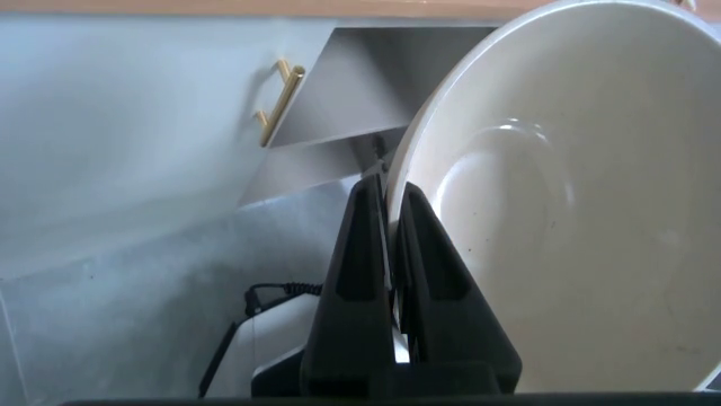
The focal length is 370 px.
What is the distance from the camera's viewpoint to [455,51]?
0.633 metres

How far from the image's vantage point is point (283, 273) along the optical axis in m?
0.953

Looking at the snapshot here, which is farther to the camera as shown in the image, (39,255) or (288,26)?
(39,255)

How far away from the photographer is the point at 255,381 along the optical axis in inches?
24.92

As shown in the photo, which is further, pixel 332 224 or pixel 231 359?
pixel 332 224

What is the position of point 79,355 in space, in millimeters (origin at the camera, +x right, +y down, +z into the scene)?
(-544, 290, 709)

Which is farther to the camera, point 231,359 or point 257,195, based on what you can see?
point 257,195

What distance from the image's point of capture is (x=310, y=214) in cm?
104.0

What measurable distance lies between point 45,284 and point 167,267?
21.4 centimetres

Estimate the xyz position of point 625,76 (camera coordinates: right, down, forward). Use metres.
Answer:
(0.089, -0.043, 0.120)

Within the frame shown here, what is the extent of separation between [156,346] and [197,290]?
5.47 inches

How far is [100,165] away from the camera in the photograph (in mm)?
351

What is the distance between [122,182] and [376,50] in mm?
536

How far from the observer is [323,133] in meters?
0.627

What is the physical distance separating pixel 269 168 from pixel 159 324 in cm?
41.4

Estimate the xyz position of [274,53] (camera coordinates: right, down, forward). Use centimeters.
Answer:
(-6.6, -12.2, 29.0)

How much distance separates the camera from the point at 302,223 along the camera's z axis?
3.348 ft

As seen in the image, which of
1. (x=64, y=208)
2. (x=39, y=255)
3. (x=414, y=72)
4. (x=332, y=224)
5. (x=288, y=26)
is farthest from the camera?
(x=332, y=224)

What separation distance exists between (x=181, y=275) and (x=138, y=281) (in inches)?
3.43

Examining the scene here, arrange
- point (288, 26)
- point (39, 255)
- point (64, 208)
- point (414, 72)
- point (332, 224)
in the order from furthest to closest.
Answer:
point (332, 224) > point (414, 72) > point (39, 255) > point (64, 208) > point (288, 26)

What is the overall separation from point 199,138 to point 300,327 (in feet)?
1.442

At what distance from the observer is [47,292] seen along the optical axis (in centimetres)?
71.1

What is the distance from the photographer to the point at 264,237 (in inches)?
37.65
